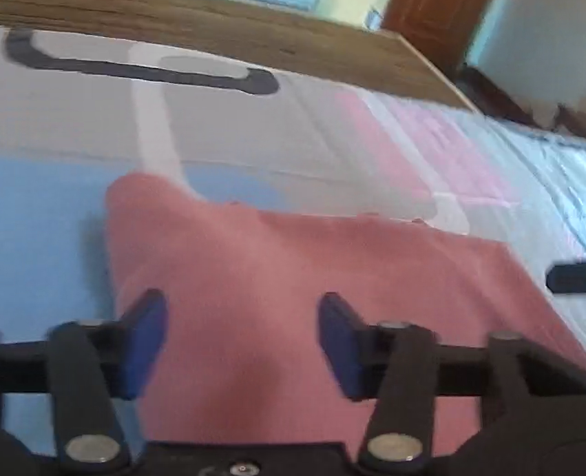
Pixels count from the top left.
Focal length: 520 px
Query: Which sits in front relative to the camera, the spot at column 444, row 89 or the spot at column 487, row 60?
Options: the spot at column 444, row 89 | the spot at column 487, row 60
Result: the spot at column 444, row 89
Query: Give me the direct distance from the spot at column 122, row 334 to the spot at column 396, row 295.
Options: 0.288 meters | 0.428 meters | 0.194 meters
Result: 0.194 meters
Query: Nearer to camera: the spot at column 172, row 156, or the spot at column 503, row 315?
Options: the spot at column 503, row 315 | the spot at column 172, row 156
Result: the spot at column 503, row 315
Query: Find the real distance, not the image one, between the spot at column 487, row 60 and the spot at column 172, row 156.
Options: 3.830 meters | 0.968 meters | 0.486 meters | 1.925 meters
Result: 3.830 meters
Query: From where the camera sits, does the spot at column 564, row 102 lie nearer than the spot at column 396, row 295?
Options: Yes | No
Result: No
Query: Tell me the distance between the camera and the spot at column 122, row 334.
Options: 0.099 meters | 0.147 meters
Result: 0.099 meters
